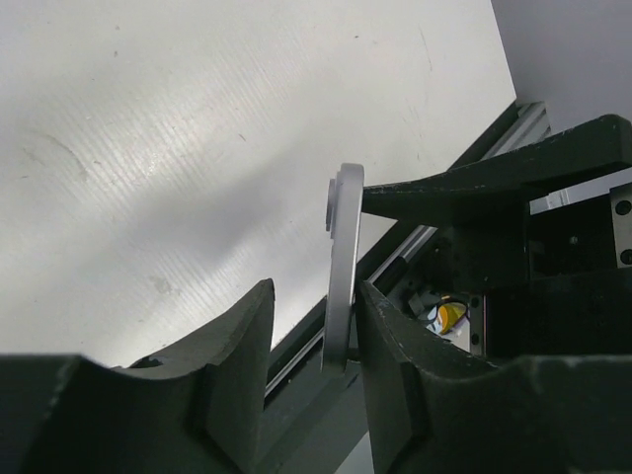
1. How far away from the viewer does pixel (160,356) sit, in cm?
7.7 cm
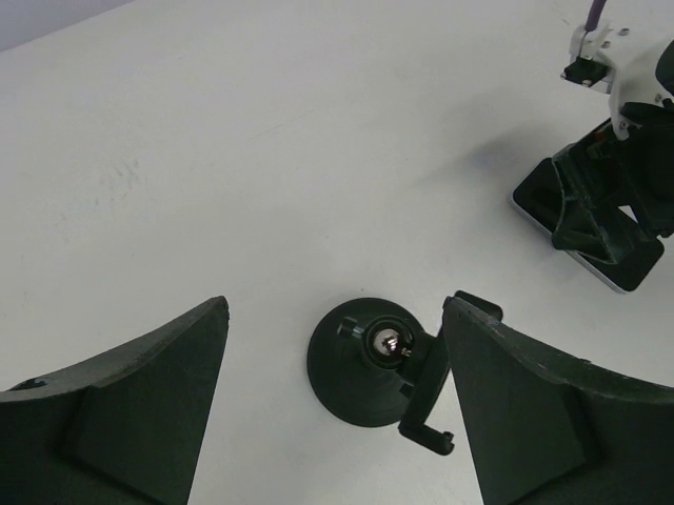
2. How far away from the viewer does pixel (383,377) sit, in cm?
35.7 cm
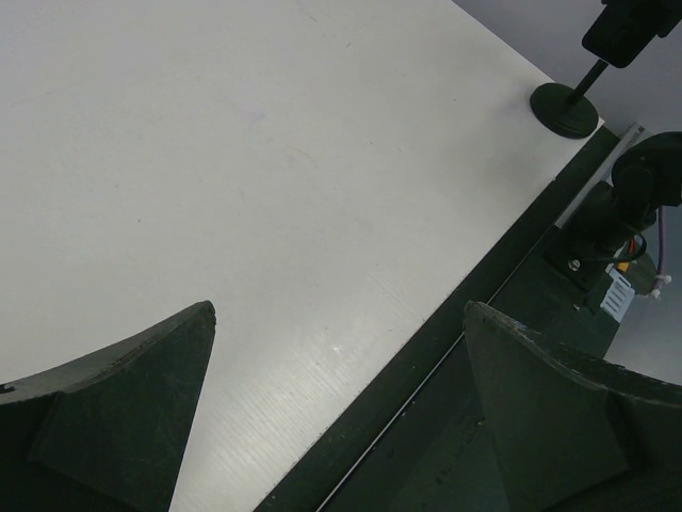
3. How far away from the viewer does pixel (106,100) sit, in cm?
44.6 cm
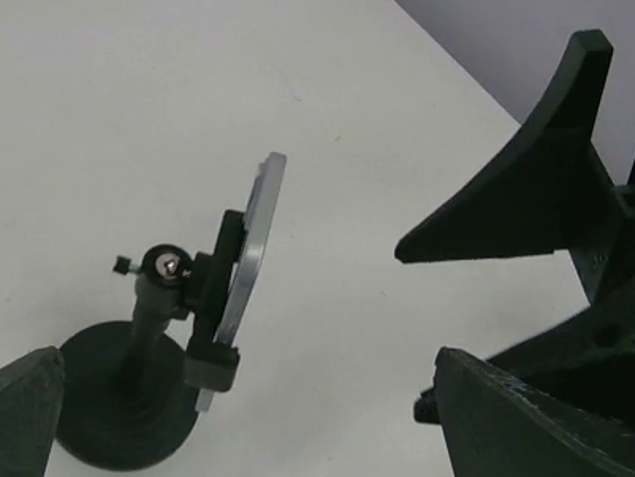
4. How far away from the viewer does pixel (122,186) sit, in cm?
54.2 cm
